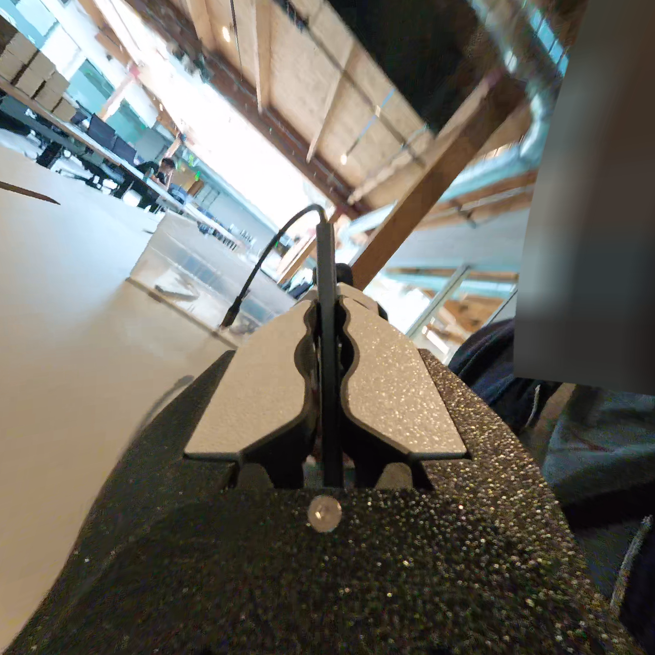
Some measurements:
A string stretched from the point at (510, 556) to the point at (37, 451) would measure 18.1 centimetres.
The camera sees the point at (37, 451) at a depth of 12.5 centimetres.
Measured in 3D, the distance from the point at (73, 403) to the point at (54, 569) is 8.7 centimetres.
